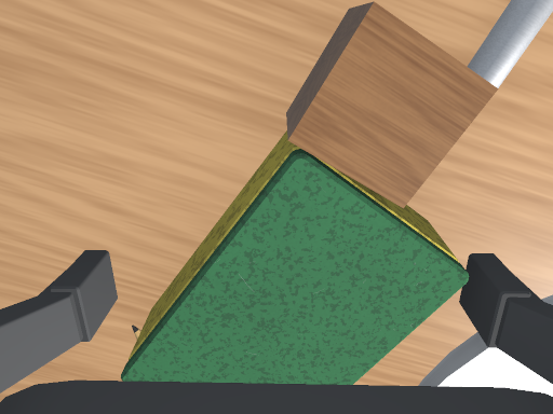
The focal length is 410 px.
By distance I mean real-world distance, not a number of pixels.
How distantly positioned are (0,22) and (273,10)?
0.261 ft

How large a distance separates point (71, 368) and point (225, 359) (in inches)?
3.52

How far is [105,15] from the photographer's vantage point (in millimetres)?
117

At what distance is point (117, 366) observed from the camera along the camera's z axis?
0.564 feet

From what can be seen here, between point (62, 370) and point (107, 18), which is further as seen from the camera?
point (62, 370)

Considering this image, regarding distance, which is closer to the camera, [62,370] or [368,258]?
[368,258]

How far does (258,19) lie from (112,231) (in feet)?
0.287

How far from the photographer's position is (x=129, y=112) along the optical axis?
0.422ft

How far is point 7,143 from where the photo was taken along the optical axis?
13.3cm

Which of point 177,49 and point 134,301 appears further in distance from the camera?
point 134,301

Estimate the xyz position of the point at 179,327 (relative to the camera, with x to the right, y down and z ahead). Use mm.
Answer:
(-28, 35, 119)

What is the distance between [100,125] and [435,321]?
142 mm

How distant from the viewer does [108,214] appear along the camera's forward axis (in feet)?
0.470

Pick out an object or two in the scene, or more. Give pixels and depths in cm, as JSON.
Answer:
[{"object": "block", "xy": [385, 104], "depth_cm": 9.3}, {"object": "plug", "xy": [510, 39], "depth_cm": 10.9}, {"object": "sponge", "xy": [297, 284], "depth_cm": 11.2}]

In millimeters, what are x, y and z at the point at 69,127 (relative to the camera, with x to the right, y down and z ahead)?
(-67, -26, 131)

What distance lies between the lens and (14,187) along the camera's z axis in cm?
13.9

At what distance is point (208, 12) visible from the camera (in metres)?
0.117

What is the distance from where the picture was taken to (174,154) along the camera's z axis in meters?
0.134
